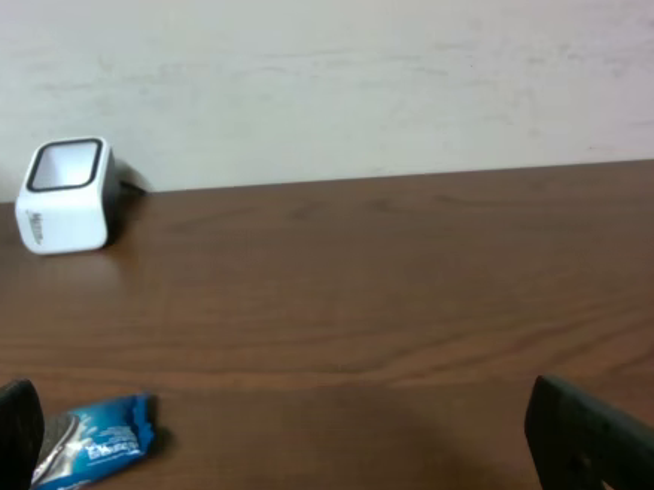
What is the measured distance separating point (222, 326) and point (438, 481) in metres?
0.193

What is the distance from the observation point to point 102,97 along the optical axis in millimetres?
548

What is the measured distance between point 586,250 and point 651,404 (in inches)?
7.37

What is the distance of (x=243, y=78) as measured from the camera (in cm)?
55.5

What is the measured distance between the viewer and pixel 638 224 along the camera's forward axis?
0.514 meters

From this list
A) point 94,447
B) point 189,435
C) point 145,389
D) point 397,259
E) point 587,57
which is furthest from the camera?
point 587,57

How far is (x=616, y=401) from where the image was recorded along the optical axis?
316mm

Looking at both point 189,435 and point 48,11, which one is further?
point 48,11

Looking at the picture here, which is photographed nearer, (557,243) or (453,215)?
(557,243)

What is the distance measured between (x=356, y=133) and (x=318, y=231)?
0.526ft

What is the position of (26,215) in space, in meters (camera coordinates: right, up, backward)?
(-0.300, 0.030, -0.452)

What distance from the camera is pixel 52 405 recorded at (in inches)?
12.14

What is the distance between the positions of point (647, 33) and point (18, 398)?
702mm

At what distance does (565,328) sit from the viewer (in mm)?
377

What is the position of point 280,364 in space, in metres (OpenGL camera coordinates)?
(-0.034, -0.085, -0.343)

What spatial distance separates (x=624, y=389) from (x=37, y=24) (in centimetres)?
63.4

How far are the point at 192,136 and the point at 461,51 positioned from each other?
0.328m

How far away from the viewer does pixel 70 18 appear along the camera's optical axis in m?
0.504

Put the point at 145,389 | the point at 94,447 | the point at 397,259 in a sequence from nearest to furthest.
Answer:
the point at 94,447, the point at 145,389, the point at 397,259

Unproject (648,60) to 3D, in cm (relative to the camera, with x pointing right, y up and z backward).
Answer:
(37.0, 21.4, -59.8)

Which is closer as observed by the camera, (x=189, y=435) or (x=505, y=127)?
(x=189, y=435)

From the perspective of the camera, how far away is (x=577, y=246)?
47.8 centimetres

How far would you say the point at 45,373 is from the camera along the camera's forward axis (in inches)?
13.17
